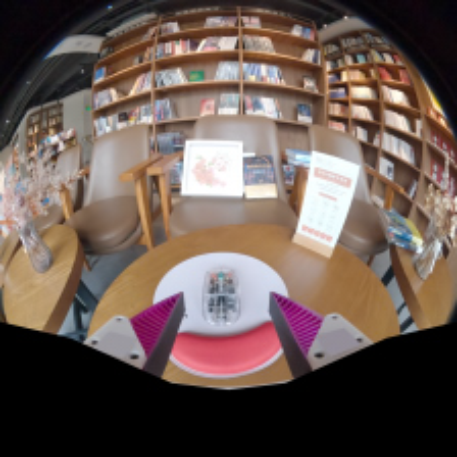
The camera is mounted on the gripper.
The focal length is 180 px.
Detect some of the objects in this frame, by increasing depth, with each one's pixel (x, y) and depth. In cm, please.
round wooden side table: [343, 284], 30.2 cm
white menu sign: [331, 180], 31.0 cm
brown leather chair: [364, 233], 61.0 cm
brown leather chair: [109, 219], 69.3 cm
book: [258, 172], 83.8 cm
white framed picture: [211, 168], 85.3 cm
brown leather chair: [258, 135], 86.1 cm
book: [305, 111], 149.8 cm
book: [207, 105], 161.0 cm

